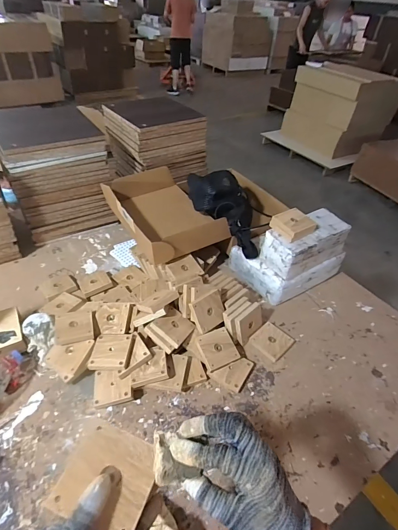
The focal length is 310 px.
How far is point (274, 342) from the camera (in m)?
0.78
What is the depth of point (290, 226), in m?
0.80
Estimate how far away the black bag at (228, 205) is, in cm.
96.1
